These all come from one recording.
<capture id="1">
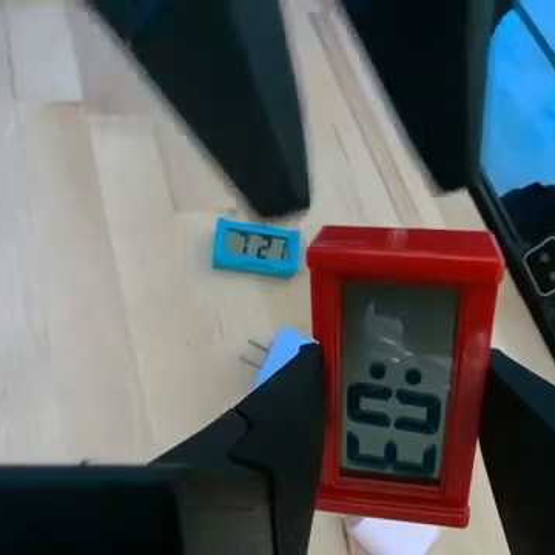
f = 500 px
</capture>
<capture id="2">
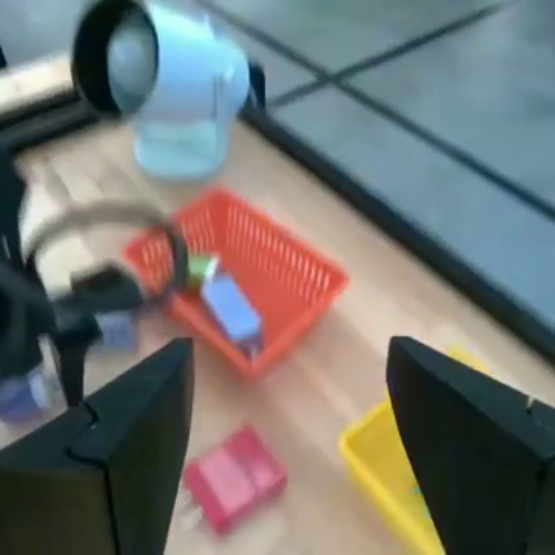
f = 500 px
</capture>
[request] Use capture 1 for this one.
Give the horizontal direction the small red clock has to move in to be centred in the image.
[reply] left
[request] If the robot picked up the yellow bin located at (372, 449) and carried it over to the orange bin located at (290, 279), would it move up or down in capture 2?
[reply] up
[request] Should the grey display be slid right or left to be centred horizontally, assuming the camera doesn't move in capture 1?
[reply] left
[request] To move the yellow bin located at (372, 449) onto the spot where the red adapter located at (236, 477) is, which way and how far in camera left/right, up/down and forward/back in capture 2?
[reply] left 90 mm, down 13 mm, back 14 mm
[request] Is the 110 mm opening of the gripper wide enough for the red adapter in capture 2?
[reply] yes
